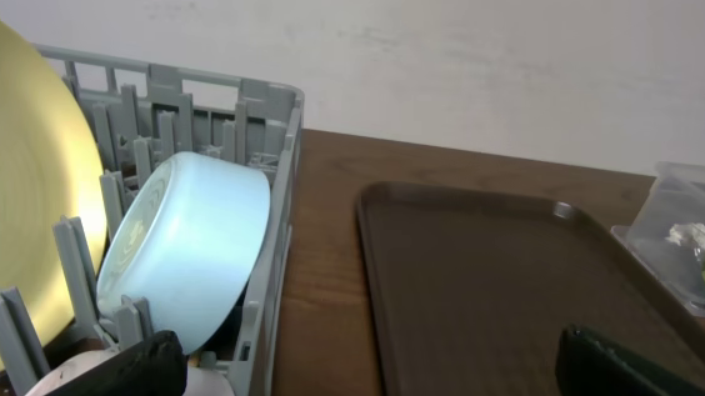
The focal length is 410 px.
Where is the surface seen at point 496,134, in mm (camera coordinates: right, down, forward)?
(224, -99, 624)

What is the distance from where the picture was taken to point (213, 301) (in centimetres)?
19.5

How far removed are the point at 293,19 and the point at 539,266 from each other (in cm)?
41.7

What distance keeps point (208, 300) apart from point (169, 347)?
10.9cm

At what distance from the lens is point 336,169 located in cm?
51.9

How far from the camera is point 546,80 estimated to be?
0.581m

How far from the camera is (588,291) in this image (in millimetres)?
387

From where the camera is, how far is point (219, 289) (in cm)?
19.5

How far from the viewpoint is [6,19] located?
0.508 meters

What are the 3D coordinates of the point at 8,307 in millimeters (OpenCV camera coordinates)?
(-149, 48, 178)

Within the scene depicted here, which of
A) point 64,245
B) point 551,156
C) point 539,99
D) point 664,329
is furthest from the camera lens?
point 551,156

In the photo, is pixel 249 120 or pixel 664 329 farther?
pixel 249 120

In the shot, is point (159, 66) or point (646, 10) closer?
point (159, 66)

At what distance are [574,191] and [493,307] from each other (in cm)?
32.3

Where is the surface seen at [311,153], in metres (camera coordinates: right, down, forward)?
(-0.054, -0.060, 0.546)

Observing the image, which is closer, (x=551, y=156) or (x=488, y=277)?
(x=488, y=277)

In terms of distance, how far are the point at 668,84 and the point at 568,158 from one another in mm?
171

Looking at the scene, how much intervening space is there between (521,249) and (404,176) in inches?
6.87

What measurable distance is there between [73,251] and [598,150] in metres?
0.704

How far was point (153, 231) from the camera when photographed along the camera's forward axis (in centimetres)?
19.3

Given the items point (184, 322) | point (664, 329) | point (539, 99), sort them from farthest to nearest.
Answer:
point (539, 99) > point (664, 329) > point (184, 322)

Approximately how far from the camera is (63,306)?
24.8 centimetres

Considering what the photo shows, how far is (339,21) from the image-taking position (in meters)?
0.528
